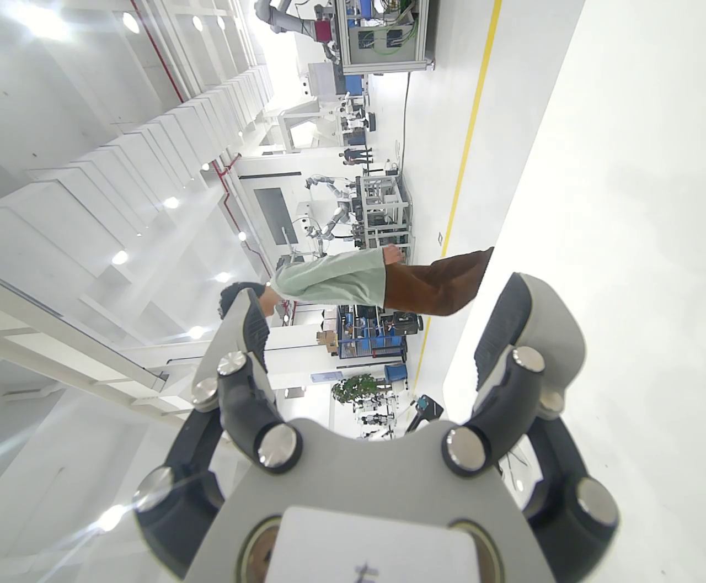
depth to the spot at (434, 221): 301.5 cm
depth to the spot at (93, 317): 355.7 cm
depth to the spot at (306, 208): 621.5 cm
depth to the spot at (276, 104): 603.1 cm
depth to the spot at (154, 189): 352.4 cm
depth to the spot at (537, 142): 28.9 cm
